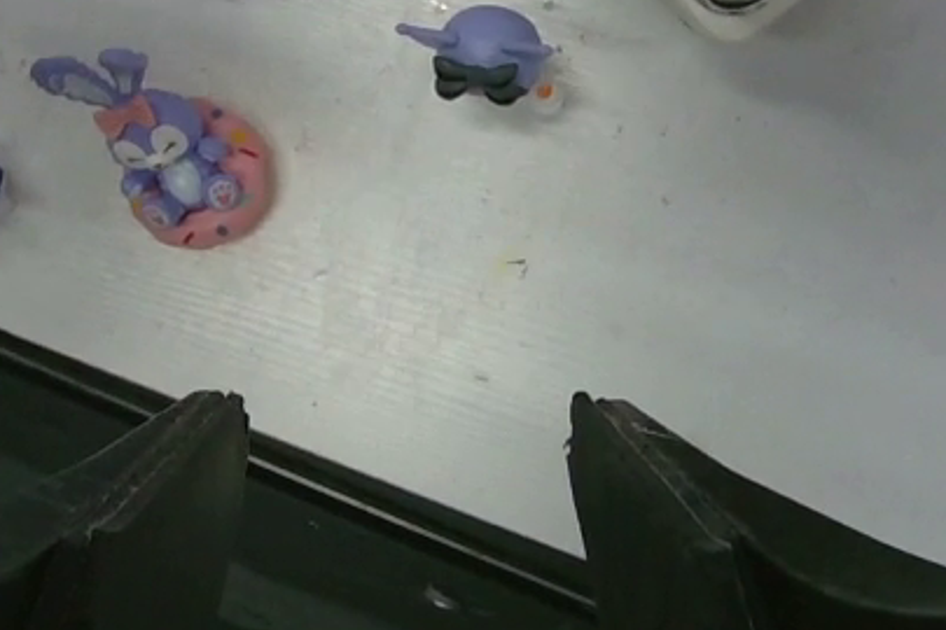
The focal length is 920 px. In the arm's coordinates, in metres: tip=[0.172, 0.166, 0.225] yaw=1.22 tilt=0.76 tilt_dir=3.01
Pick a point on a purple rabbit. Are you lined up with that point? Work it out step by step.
Purple rabbit: at (162, 145)
Spot straight below the gripper: (515, 218)
Gap right in the picture ~ -0.130 m
Gap up in the picture ~ 0.029 m
Picture right, in the arm's axes = (cos(yaw), sin(yaw)) = (cos(1.22), sin(1.22)) = (0.344, 0.939)
Picture up, in the arm's axes = (-sin(yaw), cos(yaw)) = (-0.939, 0.344)
Move = gap right * picture right + gap up * picture up = -0.130 * (0.344, 0.939) + 0.029 * (-0.939, 0.344) = (-0.072, -0.112) m
New position = tip + move = (0.172, 0.166) + (-0.072, -0.112) = (0.100, 0.054) m
Distance to move = sqrt((-0.072)**2 + (-0.112)**2) = 0.133 m
Lined up (within 0.02 m)? 0.133 >= 0.02, so no
